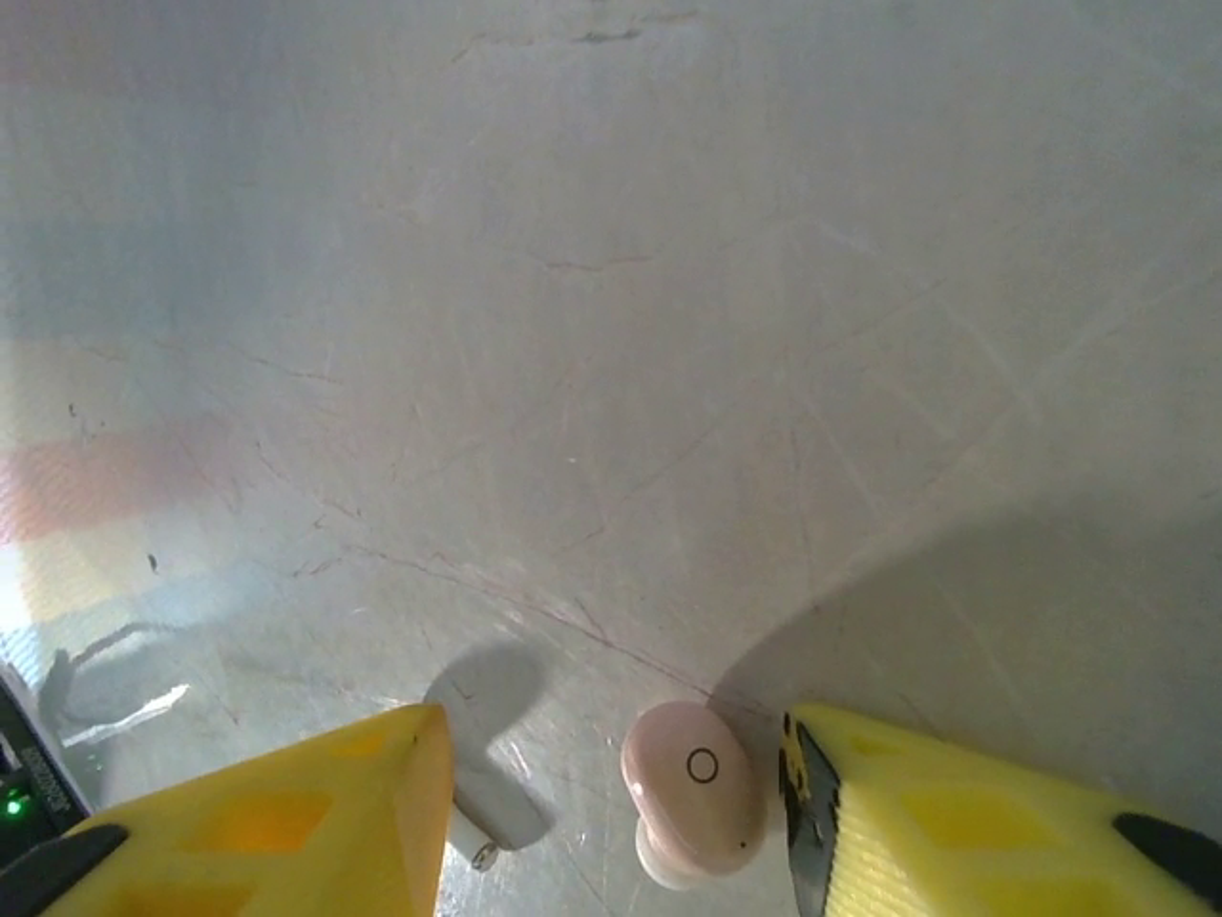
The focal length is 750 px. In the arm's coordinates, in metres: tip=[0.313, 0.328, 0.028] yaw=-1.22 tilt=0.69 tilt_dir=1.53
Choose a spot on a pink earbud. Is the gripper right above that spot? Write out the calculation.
Pink earbud: pixel (692, 799)
Spot straight below the gripper: (638, 725)
Offset right in the picture ≈ 0.009 m
Offset up in the picture ≈ -0.007 m
Picture right, in the arm's axes = (cos(yaw), sin(yaw)) = (cos(-1.22), sin(-1.22)) = (0.344, -0.939)
Picture up, in the arm's axes = (-sin(yaw), cos(yaw)) = (0.939, 0.344)
Move = offset right * picture right + offset up * picture up = 0.009 * (0.344, -0.939) + (-0.007) * (0.939, 0.344) = (-0.003, -0.011) m
New position = tip + move = (0.313, 0.328) + (-0.003, -0.011) = (0.310, 0.317) m
Distance to move = sqrt((-0.003)^2 + (-0.011)^2) = 0.011 m
Lined up (within 0.02 m)? 0.011 < 0.02, so yes
